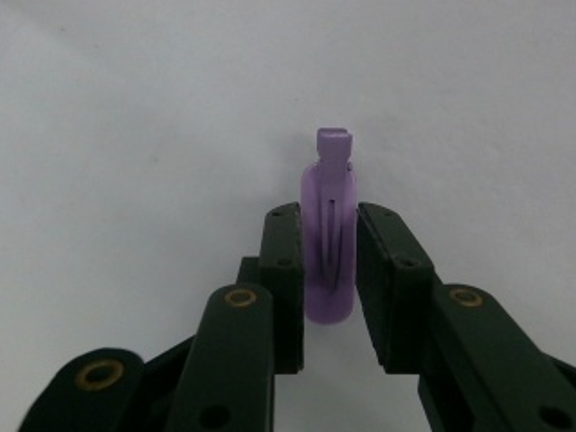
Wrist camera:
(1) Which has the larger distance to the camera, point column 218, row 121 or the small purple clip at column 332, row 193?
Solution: point column 218, row 121
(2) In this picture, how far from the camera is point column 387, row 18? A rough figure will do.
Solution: roughly 0.11 metres
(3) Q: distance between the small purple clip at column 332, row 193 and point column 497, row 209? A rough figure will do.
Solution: roughly 0.06 metres
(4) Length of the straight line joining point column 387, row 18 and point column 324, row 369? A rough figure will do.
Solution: roughly 0.11 metres
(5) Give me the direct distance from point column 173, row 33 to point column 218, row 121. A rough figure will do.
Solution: roughly 0.03 metres
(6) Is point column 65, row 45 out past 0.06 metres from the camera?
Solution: yep
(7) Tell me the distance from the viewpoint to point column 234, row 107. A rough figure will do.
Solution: roughly 0.12 metres
